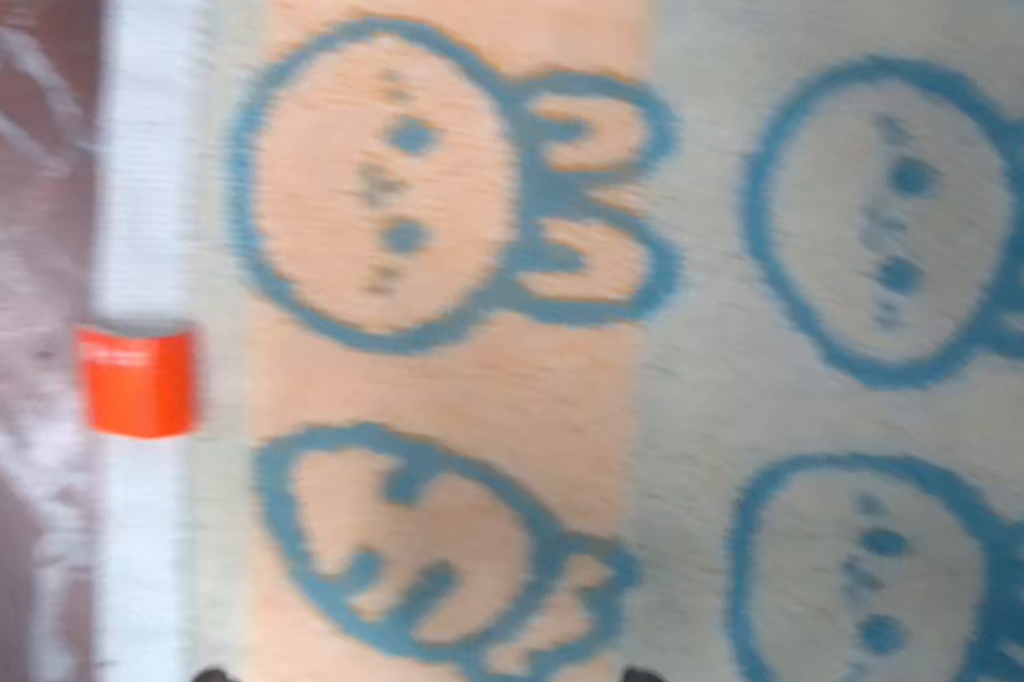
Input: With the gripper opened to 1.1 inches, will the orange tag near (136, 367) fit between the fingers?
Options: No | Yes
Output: Yes
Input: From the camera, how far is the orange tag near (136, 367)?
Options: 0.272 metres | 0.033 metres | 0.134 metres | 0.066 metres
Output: 0.134 metres
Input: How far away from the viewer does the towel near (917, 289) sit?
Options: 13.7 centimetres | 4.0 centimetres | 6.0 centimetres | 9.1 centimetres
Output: 13.7 centimetres
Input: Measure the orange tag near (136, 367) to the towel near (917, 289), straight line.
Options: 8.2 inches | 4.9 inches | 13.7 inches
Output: 4.9 inches
